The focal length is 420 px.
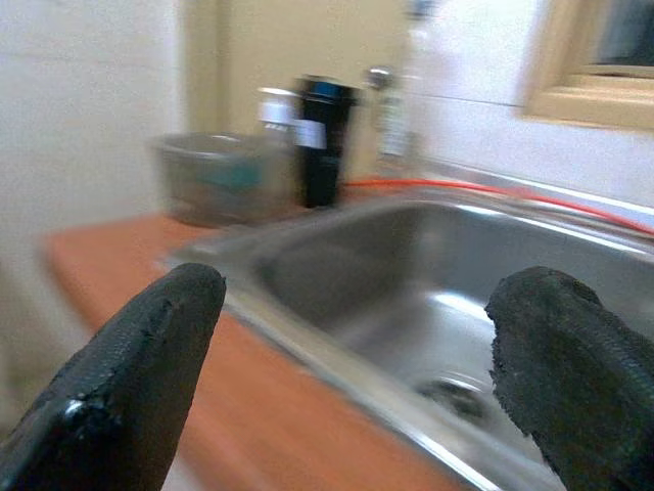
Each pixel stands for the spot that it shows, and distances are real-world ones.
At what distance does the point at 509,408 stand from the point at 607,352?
1.25 inches

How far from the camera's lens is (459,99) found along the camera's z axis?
63.1 centimetres

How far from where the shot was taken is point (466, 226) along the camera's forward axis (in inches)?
21.61

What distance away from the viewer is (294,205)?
490mm

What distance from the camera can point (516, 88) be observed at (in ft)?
1.886

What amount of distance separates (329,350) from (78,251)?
259 millimetres

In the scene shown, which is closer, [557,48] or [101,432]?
[101,432]

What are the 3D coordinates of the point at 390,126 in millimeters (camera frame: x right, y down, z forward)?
(95, -171, 612)

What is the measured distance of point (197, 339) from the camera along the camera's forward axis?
8.7 centimetres

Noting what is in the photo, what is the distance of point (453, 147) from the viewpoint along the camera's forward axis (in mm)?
655

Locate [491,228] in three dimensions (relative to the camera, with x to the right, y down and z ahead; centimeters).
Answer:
(21.3, -1.7, 53.5)

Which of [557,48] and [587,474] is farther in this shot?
[557,48]

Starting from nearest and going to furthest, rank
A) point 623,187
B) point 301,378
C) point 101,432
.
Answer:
point 101,432 → point 301,378 → point 623,187

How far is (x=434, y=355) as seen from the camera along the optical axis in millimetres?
503

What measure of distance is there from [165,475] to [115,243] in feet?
1.155

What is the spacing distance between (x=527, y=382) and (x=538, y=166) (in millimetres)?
574

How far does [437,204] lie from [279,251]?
25.2 centimetres

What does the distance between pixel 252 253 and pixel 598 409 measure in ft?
1.069

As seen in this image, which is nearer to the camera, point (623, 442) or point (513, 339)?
point (623, 442)

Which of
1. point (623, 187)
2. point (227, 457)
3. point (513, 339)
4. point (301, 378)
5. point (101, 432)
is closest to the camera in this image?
point (101, 432)

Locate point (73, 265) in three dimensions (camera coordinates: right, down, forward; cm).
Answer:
(-21.3, 2.0, 34.3)

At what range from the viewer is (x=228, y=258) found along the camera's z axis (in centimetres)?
35.5

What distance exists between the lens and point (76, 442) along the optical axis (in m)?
0.053
